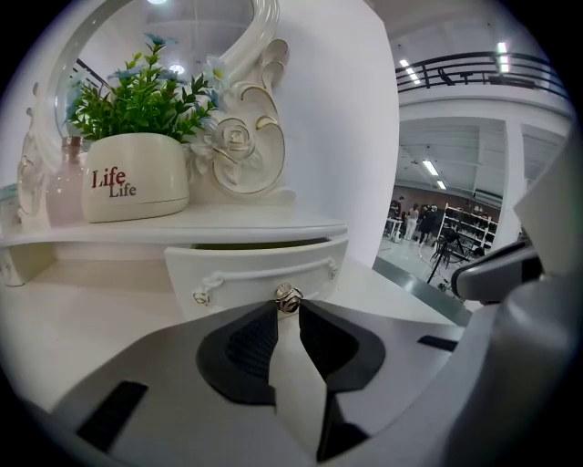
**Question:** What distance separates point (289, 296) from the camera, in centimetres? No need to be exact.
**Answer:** 11 cm.

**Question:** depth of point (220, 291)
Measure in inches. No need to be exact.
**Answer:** 4 in.

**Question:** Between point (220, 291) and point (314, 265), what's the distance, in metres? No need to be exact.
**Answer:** 0.09 m.

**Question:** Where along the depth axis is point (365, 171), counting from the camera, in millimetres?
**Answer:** 359 mm.

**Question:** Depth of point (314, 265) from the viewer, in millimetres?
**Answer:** 128 mm.

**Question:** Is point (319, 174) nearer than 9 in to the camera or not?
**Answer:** Nope.

